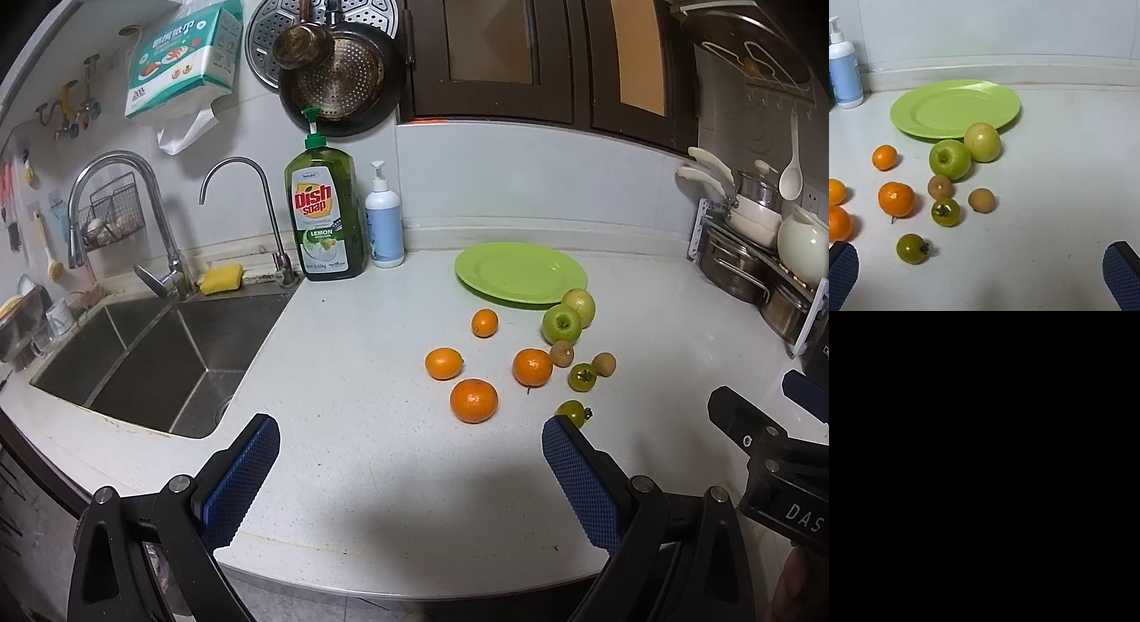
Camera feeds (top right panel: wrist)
(1) Grasp planning: width of the green apple near [950, 158]?
A: 0.01 m B: 0.05 m C: 0.02 m
Solution: B
(2) Out of the green plate near [954, 108] and the green apple near [950, 158], which one is the farther away?
A: the green apple B: the green plate
Solution: B
